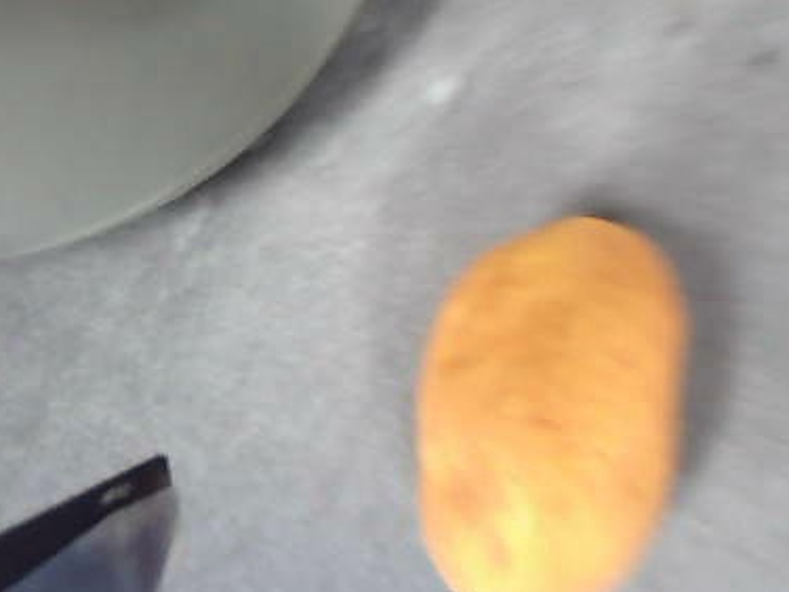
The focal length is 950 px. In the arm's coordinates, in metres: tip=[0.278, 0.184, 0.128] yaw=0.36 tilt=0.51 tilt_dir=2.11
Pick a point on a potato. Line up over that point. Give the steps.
Potato: at (552, 420)
Spot straight below the gripper: (539, 463)
Offset right in the picture: about 0.003 m
Offset up in the picture: about 0.010 m
Picture right, in the arm's axes = (cos(yaw), sin(yaw)) = (cos(0.36), sin(0.36)) = (0.936, 0.352)
Picture up, in the arm's axes = (-sin(yaw), cos(yaw)) = (-0.352, 0.936)
Move = offset right * picture right + offset up * picture up = 0.003 * (0.936, 0.352) + 0.010 * (-0.352, 0.936) = (-0.001, 0.010) m
New position = tip + move = (0.278, 0.184) + (-0.001, 0.010) = (0.277, 0.194) m
Length of the move = sqrt((-0.001)^2 + 0.010^2) = 0.010 m
Lined up before the move (within 0.02 m)? 0.010 < 0.02, so yes
